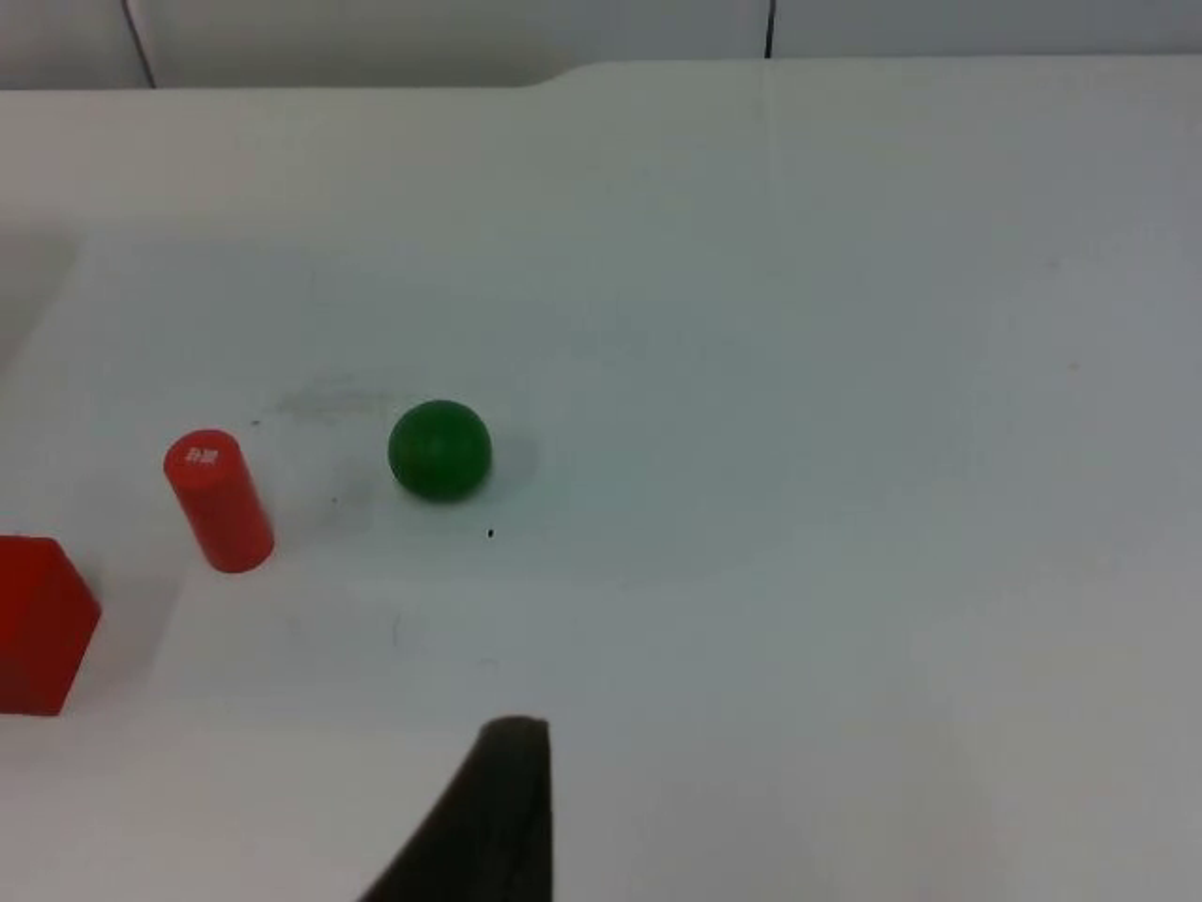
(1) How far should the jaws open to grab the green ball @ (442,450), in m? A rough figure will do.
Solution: I'd say 0.04m.
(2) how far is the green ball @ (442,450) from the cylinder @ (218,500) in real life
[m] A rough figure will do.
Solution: Around 0.09m.
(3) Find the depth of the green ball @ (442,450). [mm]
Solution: I'd estimate 473mm.
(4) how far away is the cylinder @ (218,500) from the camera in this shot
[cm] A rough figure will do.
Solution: Estimated at 44cm.
